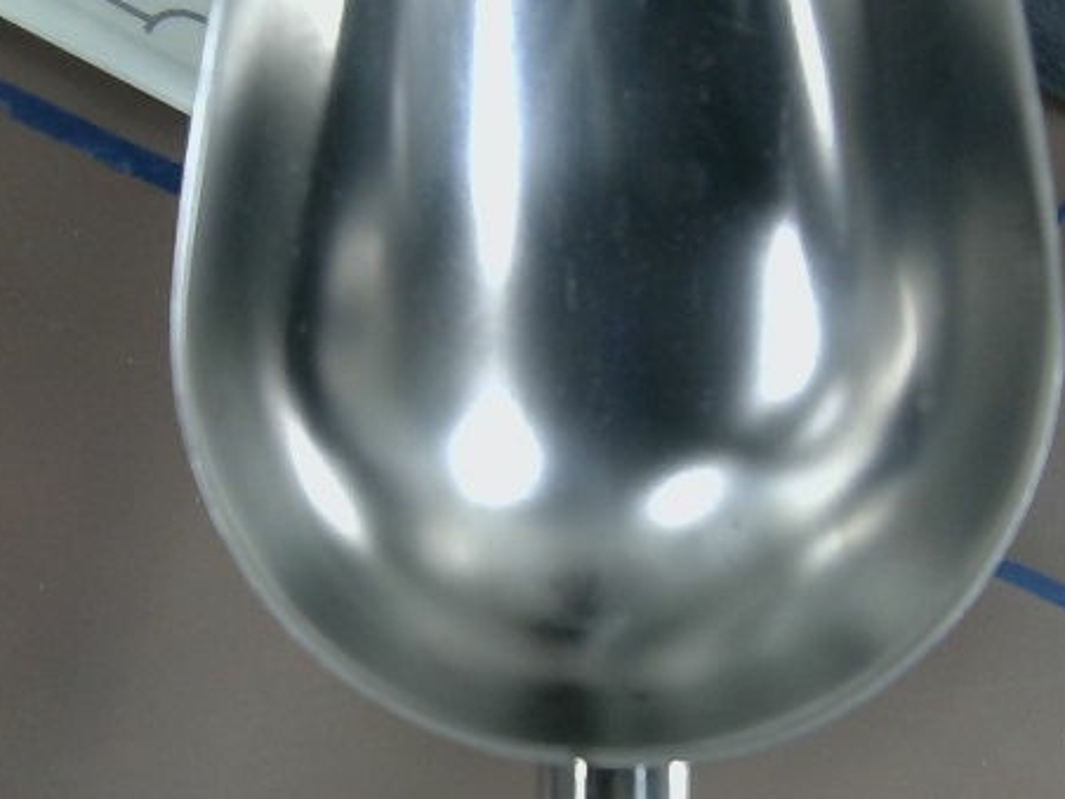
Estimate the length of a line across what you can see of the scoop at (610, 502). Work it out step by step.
Actual size ≈ 11.2 cm
Endpoints: (206, 502), (1028, 502)
Size in pixels = 1028 - 206 = 822 px
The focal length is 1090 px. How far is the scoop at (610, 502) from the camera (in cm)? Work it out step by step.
Distance from the camera = focal length * actual size / size in pixels = 1090 * 11.2 / 822 = 14.9 cm
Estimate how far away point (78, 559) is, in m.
0.41
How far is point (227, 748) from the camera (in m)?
0.45
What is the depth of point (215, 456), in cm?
14.4
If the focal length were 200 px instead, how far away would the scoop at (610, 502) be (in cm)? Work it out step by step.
Distance from the camera = focal length * actual size / size in pixels = 200 * 11.2 / 822 = 2.7 cm
